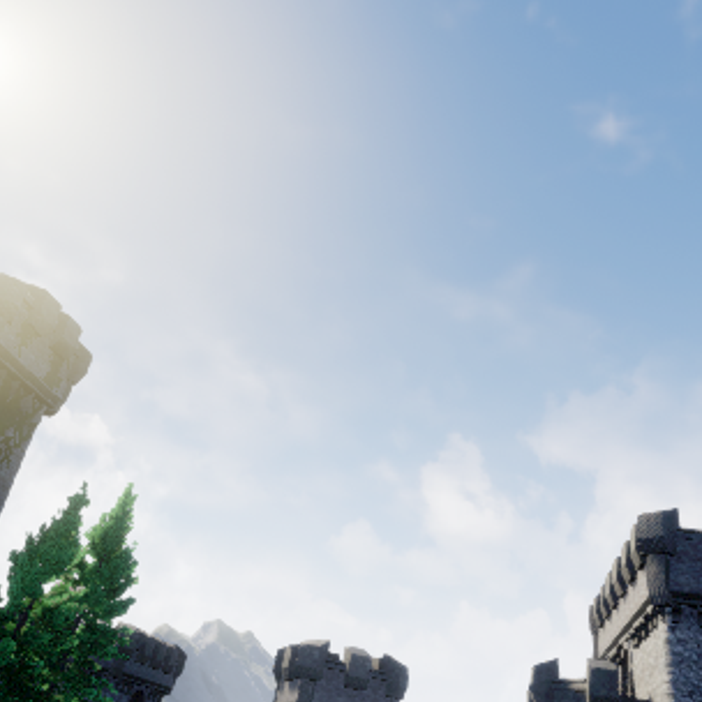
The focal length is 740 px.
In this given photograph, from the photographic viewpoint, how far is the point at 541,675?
1460 inches

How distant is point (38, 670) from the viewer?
25.6m

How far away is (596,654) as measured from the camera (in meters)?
49.4

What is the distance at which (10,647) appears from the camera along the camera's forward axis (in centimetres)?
2539

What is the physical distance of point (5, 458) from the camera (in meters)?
35.0

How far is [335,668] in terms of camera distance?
4357 cm

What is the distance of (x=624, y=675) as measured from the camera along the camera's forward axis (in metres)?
41.1

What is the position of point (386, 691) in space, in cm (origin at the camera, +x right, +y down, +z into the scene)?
(214, 2000, 4411)

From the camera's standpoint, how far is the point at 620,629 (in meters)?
41.0

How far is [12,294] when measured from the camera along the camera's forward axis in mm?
33391
